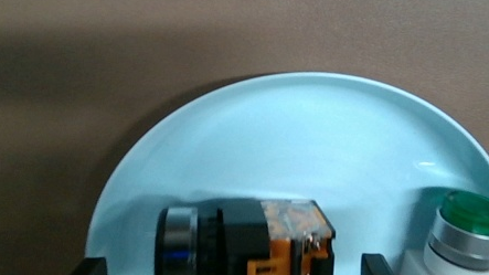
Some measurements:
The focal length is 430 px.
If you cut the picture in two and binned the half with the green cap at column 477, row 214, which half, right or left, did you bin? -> right
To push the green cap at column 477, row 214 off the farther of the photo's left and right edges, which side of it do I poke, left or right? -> right
